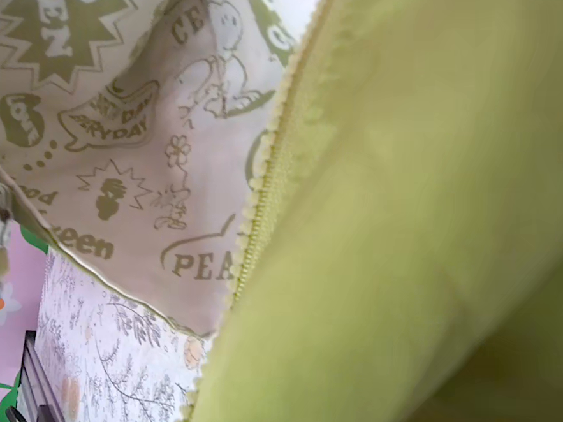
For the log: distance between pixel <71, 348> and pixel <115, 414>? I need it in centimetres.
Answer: I get 15.1 cm.
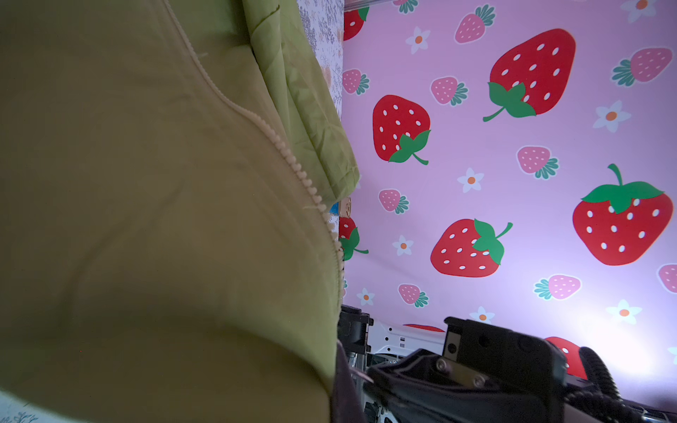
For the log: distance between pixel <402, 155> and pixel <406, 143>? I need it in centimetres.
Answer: I get 3.4 cm.
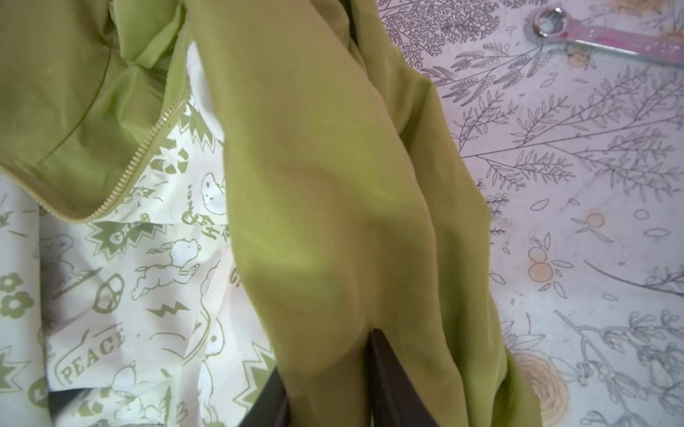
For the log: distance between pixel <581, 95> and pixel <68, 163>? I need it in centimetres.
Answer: I get 36.8 cm.
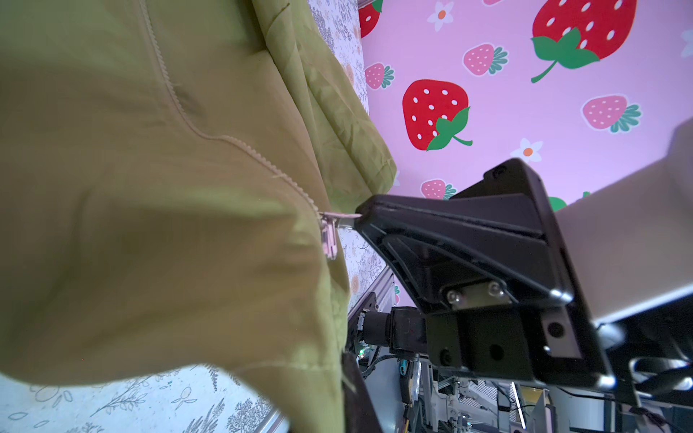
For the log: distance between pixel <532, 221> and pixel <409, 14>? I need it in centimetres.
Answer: I get 77.9 cm.
